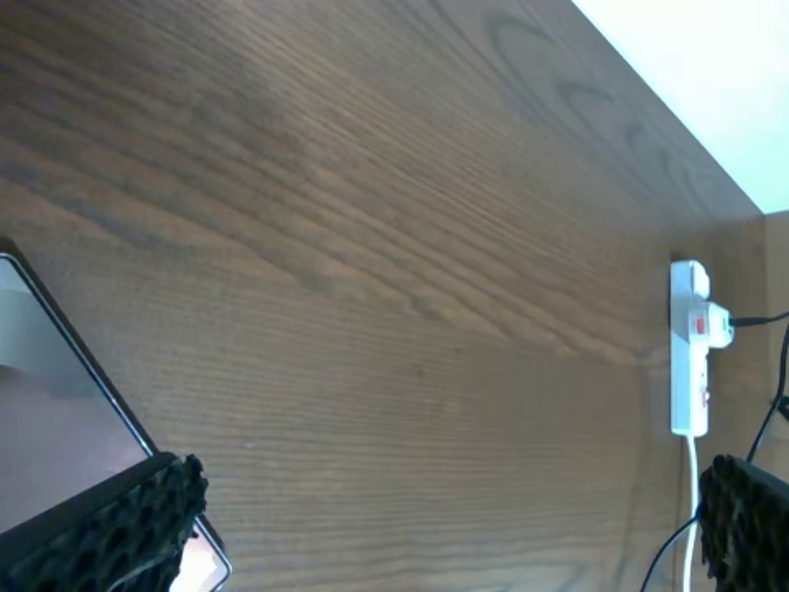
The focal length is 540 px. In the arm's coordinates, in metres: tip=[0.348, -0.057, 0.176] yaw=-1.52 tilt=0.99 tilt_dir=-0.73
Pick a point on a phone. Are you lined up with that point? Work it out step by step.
Phone: at (32, 433)
Where the gripper would land if lowered straight down: (131, 430)
Gap right in the image ≈ -0.032 m
Gap up in the image ≈ 0.000 m
Image right, in the arm's axes = (cos(yaw), sin(yaw)) = (cos(-1.52), sin(-1.52)) = (0.051, -0.999)
Image up, in the arm's axes = (-sin(yaw), cos(yaw)) = (0.999, 0.051)
Move = gap right * image right + gap up * image up = -0.032 * (0.051, -0.999) + 0.000 * (0.999, 0.051) = (-0.002, 0.032) m
New position = tip + move = (0.348, -0.057) + (-0.002, 0.032) = (0.346, -0.025) m
Length of the move = sqrt((-0.002)^2 + 0.032^2) = 0.032 m
Lined up (within 0.02 m)? 0.032 >= 0.02, so no
